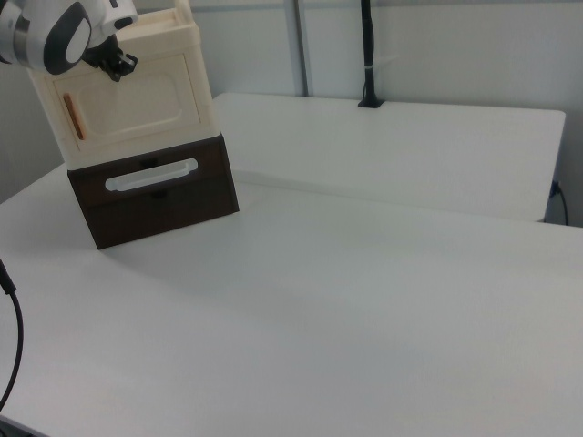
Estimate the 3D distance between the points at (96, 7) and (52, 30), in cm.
11.7
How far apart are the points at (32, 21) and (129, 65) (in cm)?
25.9
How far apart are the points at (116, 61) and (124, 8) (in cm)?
12.3
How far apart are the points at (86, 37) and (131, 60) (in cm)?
19.0
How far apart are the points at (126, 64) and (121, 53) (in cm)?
2.3
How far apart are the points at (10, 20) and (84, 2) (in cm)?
11.0
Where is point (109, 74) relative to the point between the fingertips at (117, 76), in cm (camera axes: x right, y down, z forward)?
-0.6, 0.3, -3.3
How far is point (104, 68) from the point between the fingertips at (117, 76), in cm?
5.6
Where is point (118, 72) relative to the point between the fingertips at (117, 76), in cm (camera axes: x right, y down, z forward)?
2.0, 0.6, -5.8
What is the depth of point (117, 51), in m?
1.012
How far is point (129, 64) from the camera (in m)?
1.041
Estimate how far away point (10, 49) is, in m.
0.807
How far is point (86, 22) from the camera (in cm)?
84.3
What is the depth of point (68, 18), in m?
0.811
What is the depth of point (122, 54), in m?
1.032
